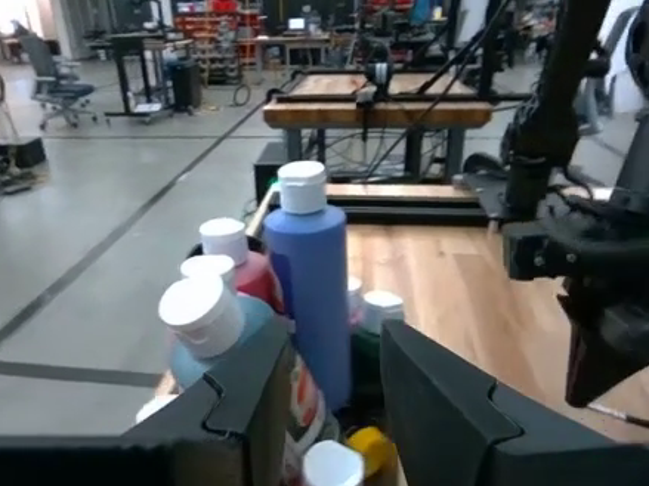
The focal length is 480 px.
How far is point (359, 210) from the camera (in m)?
0.72
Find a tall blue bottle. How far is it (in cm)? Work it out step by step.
Pixel: (305, 228)
Opposite edges: (282, 286), (347, 283)
Span in the image = √((347 − 282)² + (286 − 283)²) = 65 px
Actual span ≈ 4.0 cm
Depth = focal length × actual span ÷ span in the image = 480 × 4.0 ÷ 65 = 29.5 cm
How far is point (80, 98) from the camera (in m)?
5.66
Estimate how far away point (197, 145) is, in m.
4.80
